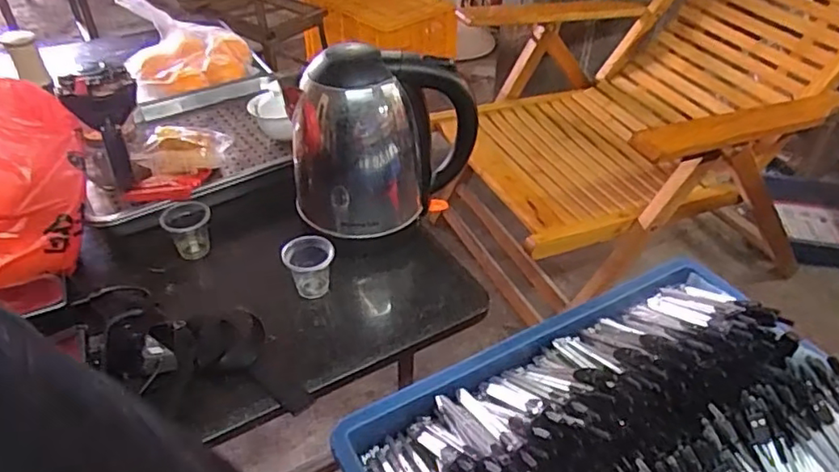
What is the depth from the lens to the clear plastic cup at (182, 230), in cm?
69.9
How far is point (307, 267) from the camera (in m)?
0.628
